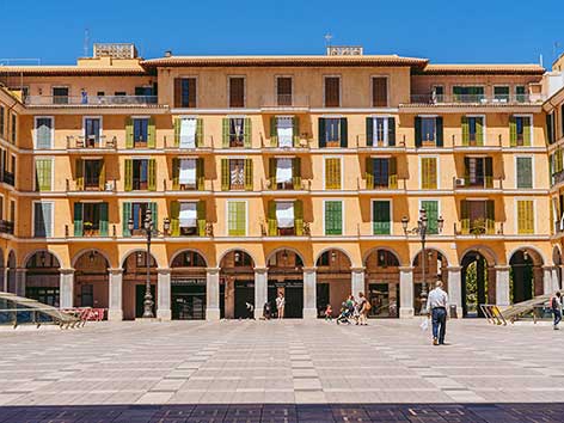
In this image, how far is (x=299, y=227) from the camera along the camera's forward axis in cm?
6387

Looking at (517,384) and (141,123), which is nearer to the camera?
(517,384)

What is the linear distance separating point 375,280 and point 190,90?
1731 centimetres

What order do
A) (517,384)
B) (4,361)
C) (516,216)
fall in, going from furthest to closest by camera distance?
1. (516,216)
2. (4,361)
3. (517,384)

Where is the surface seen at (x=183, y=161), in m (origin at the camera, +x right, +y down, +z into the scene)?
(-6.10, -3.07, 64.19)

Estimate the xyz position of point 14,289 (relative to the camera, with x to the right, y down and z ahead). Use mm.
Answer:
(-16200, 4749, 63071)

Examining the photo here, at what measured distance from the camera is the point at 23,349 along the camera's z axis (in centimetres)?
2636

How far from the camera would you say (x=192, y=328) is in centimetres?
4615

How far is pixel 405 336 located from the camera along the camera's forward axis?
34.2 meters

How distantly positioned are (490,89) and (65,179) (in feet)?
90.6

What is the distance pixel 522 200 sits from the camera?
63914 millimetres

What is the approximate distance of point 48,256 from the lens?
6699 cm

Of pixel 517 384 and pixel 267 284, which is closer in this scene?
pixel 517 384

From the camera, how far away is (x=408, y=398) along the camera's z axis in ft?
43.7

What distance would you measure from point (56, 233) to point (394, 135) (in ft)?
71.3

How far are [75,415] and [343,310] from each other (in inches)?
1645

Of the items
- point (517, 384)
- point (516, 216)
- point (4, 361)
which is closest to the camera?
point (517, 384)

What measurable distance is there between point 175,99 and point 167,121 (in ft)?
4.67

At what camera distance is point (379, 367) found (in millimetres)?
18735

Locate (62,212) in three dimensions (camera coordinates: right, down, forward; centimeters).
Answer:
(-1350, 4, 6396)

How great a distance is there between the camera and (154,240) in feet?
210

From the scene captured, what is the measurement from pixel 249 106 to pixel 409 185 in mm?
11092

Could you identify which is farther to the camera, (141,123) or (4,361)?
(141,123)
